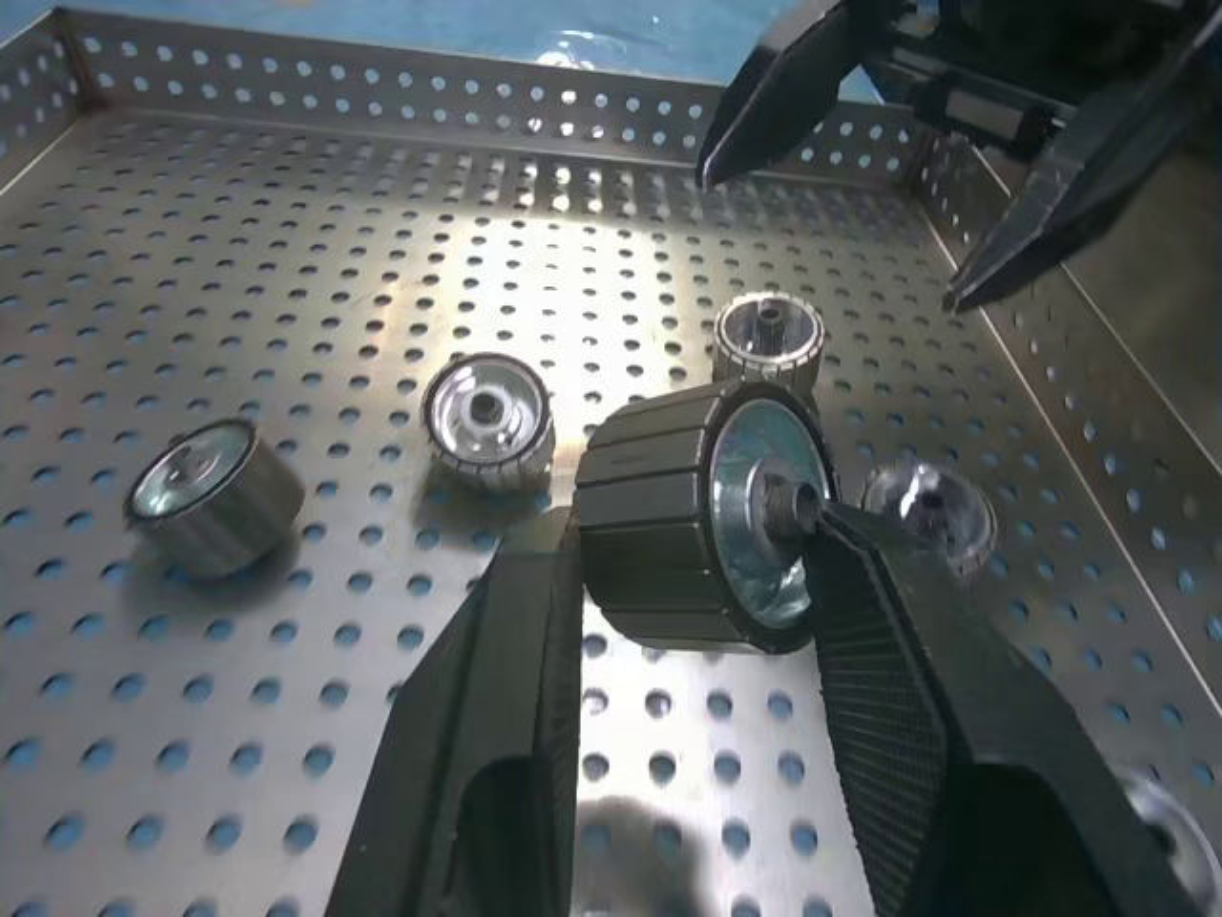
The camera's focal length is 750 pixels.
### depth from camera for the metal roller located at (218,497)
approx. 168 millimeters

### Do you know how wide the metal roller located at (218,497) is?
approx. 33 millimeters

